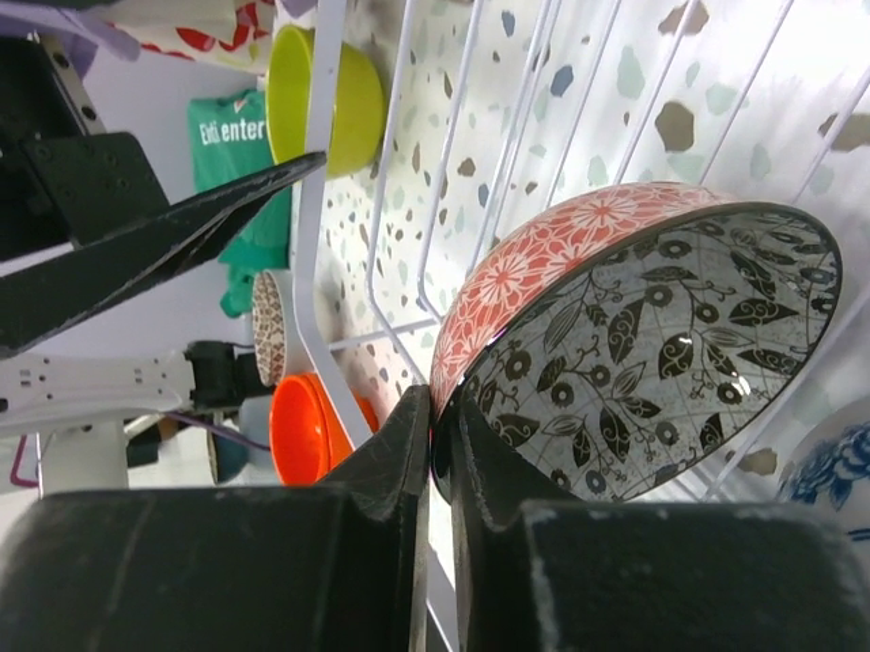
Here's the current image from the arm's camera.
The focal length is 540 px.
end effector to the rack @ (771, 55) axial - 9.9 cm
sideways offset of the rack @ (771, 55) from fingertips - right 10.8 cm
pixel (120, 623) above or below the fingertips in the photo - below
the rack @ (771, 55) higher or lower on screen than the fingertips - higher
